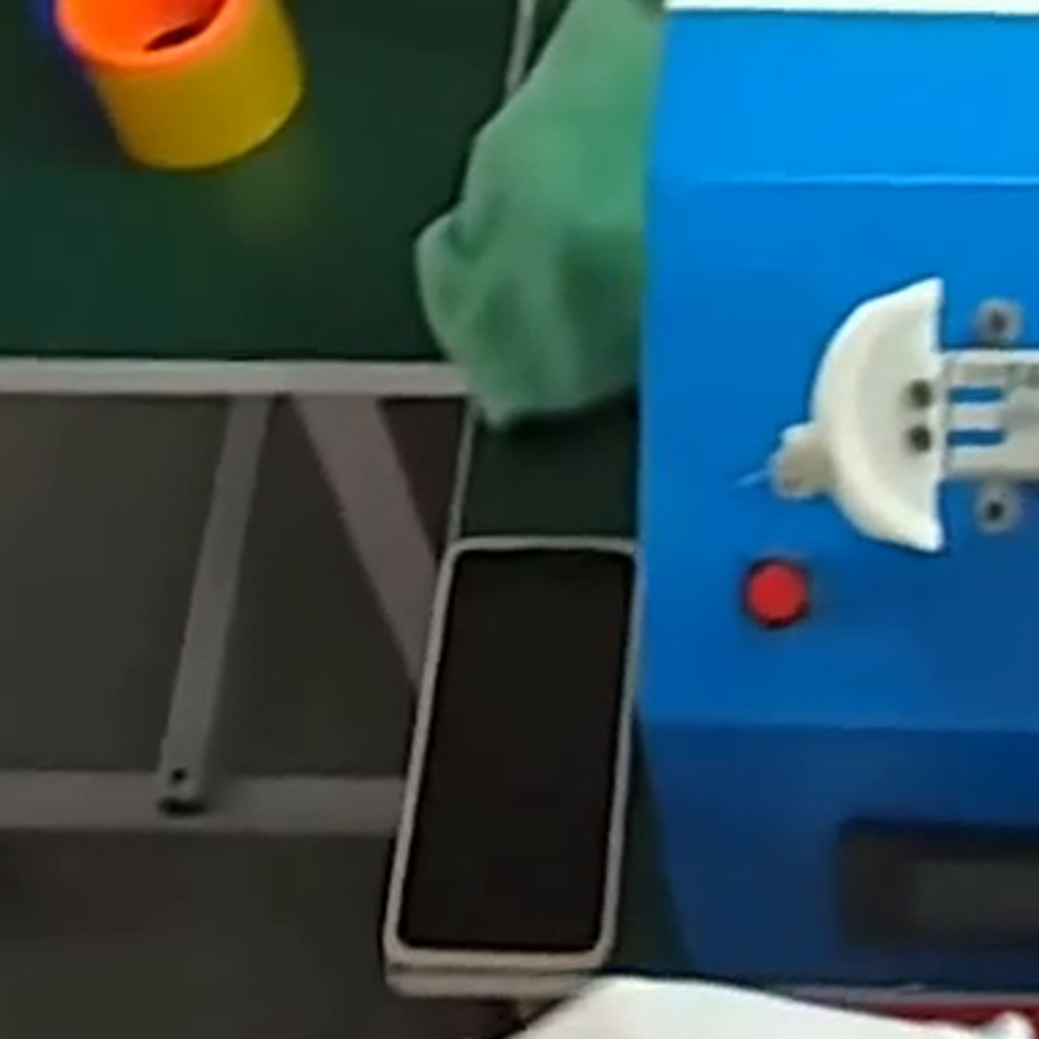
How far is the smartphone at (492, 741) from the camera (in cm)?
73.1
